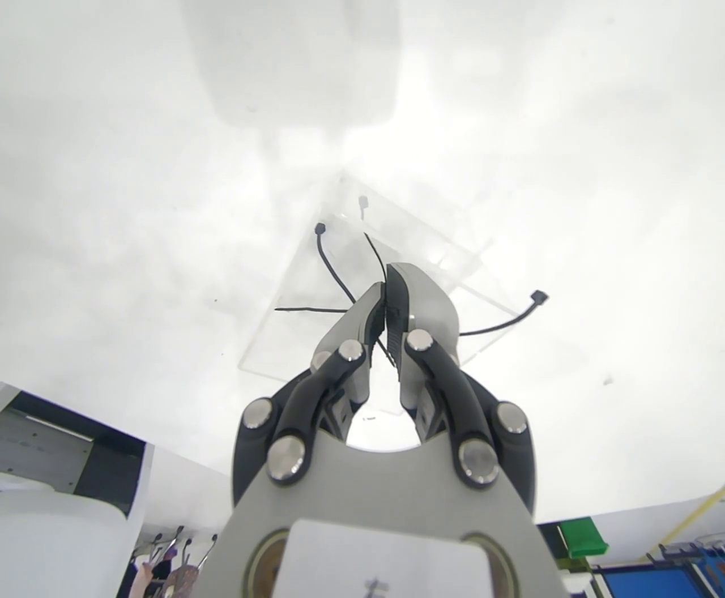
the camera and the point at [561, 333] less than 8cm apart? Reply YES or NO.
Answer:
NO.
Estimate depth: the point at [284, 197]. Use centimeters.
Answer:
11.7cm, roughly.
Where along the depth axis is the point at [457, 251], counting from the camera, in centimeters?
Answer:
It's about 13.6cm away.
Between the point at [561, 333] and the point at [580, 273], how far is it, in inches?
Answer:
The distance is about 2.0in.
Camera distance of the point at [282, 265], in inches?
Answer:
The camera is 5.4in from the point at [282, 265].
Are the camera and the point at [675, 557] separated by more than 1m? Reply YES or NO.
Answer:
YES.
